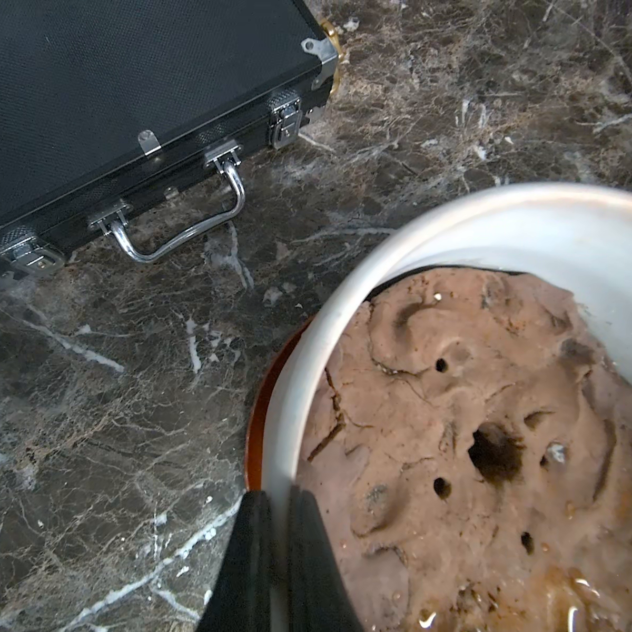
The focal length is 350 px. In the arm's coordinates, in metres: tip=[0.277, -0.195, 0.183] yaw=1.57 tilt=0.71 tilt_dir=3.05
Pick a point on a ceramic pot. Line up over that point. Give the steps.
Ceramic pot: pixel (548, 214)
Spot straight below the gripper: (263, 438)
Gap right in the image ≈ 0.093 m
Gap up in the image ≈ 0.083 m
Image right, in the arm's axes = (cos(yaw), sin(yaw)) = (cos(1.57), sin(1.57)) = (0.001, 1.000)
Image up, in the arm's axes = (-sin(yaw), cos(yaw)) = (-1.000, 0.001)
Move = gap right × image right + gap up × image up = 0.093 × (0.001, 1.000) + 0.083 × (-1.000, 0.001) = (-0.083, 0.093) m
New position = tip + move = (0.277, -0.195) + (-0.083, 0.093) = (0.194, -0.102) m
Distance to move = √((-0.083)² + 0.093²) = 0.125 m
Lined up before moving (within 0.02 m)? 0.125 ≥ 0.02, so no
